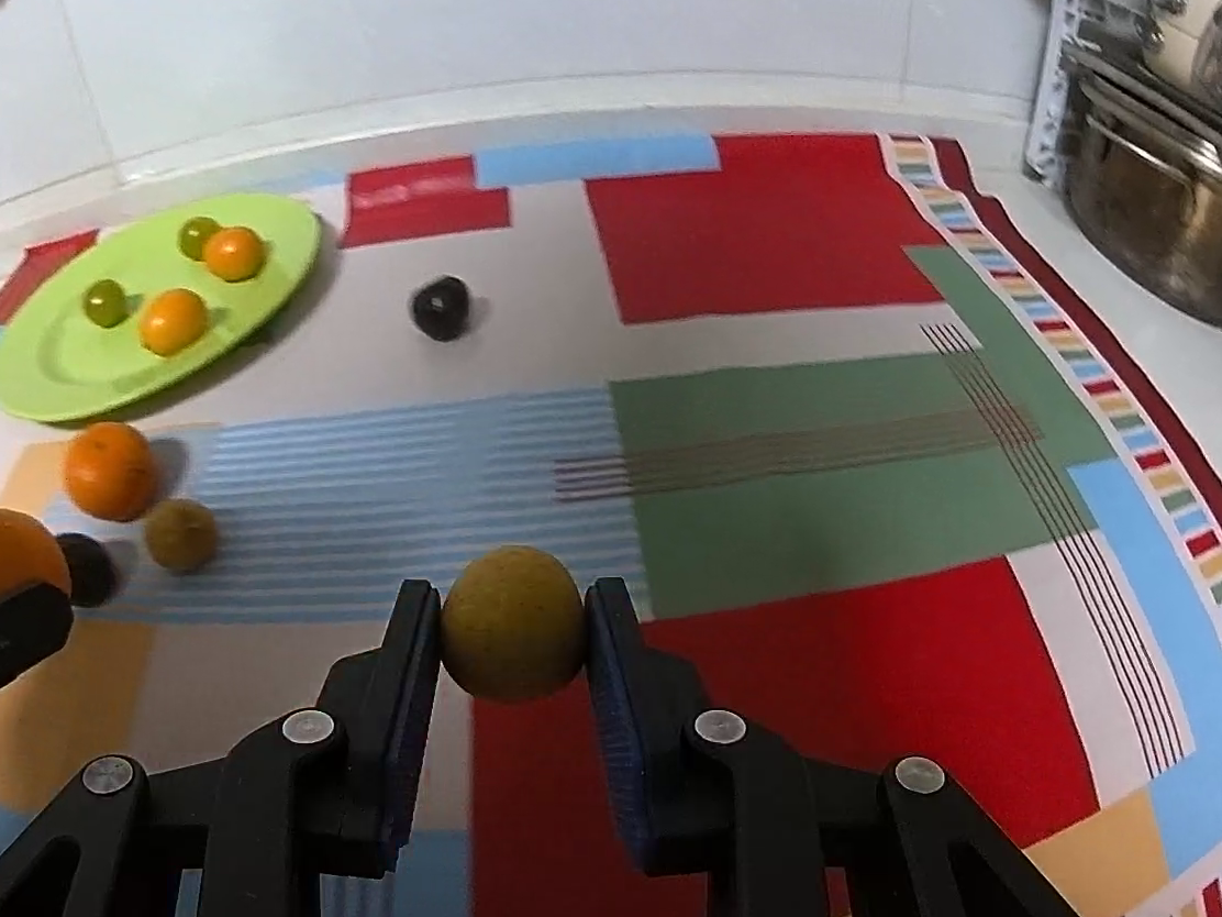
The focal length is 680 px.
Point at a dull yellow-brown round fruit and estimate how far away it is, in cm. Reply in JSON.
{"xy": [515, 623], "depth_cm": 10.7}
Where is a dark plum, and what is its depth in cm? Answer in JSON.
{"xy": [90, 569], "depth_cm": 21.0}
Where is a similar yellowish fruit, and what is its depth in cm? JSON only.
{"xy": [180, 536], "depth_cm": 21.5}
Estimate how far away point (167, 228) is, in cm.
41.8
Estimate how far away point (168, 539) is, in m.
0.214
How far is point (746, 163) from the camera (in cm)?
40.0
